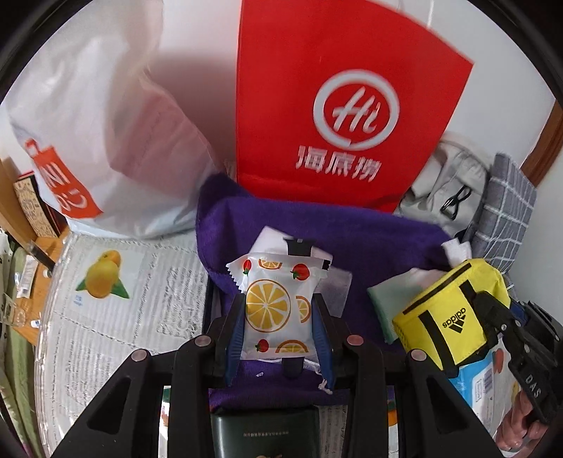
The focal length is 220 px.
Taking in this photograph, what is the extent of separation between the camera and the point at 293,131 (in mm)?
191

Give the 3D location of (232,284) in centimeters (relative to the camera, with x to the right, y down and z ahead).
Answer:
(-4.1, 3.6, 19.3)

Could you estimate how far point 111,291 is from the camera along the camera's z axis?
19.3 cm

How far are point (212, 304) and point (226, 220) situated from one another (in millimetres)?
91

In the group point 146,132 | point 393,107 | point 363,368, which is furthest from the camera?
point 393,107

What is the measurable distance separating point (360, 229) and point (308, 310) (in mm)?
194

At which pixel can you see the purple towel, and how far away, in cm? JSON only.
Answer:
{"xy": [352, 240], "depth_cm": 27.2}

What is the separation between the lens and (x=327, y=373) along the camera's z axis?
7.0cm

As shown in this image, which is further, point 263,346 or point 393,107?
point 393,107

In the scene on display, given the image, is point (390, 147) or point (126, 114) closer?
point (126, 114)

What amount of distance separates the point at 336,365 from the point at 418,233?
0.294m

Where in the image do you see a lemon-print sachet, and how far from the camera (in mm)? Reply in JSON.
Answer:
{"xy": [273, 307], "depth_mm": 110}

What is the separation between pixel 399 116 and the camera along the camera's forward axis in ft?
0.530

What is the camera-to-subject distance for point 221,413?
0.112m

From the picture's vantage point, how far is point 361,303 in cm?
23.1

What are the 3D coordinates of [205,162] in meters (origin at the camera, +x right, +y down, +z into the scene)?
(-0.081, -0.091, 0.221)

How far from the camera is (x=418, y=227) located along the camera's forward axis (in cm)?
27.6

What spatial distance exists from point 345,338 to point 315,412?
0.307ft

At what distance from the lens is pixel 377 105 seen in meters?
0.155
